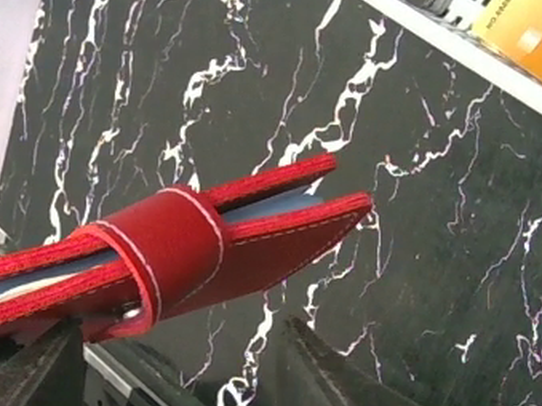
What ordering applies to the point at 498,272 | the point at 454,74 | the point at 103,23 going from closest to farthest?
the point at 498,272
the point at 454,74
the point at 103,23

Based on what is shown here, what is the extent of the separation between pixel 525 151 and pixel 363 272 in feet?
0.361

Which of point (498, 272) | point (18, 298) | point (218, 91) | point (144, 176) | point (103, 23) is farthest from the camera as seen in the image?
point (103, 23)

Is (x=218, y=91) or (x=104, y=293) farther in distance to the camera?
(x=218, y=91)

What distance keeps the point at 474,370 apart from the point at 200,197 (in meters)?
0.274

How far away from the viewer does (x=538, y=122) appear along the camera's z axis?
35.7 cm

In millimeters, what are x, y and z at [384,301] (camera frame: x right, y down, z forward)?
(63, 56, 403)

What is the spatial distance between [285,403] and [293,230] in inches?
1.37

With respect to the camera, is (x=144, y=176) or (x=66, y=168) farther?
(x=66, y=168)

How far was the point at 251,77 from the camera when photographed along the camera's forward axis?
480 millimetres

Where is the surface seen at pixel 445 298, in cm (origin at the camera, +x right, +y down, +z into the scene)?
(9.1, 5.1, 38.1)

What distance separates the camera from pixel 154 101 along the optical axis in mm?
545

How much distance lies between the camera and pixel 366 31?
1.393ft

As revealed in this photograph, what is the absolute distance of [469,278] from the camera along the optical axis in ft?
1.224

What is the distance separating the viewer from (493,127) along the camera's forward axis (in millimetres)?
372

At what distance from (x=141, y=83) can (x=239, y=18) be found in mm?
109

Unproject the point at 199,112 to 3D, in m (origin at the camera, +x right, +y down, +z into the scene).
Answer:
(-0.054, -0.066, 0.510)

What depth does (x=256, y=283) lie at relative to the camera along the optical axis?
152 millimetres

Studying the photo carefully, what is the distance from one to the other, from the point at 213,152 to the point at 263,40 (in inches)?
3.33

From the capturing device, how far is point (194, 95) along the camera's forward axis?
51.5cm

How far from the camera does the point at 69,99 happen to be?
0.621 meters

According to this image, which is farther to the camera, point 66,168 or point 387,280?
point 66,168

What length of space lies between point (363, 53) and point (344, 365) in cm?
33.3
